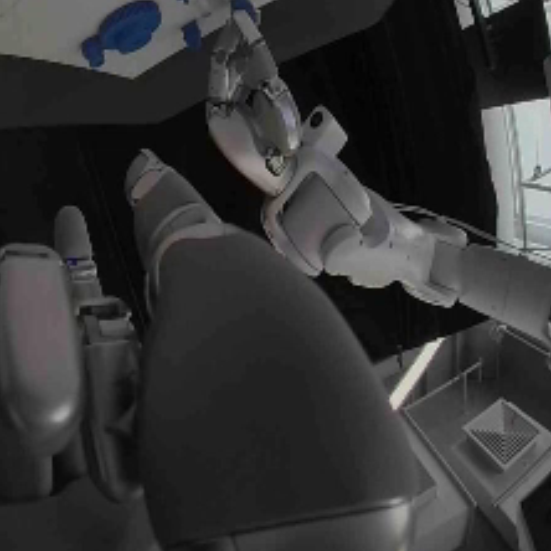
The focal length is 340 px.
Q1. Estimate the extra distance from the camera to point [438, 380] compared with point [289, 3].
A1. about 2.39 metres

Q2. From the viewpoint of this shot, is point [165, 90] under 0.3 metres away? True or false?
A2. false

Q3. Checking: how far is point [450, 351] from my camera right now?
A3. about 2.75 metres

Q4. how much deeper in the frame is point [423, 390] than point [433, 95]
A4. about 1.25 metres

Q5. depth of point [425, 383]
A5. about 2.74 metres

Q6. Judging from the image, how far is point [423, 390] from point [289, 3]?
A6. about 2.83 metres

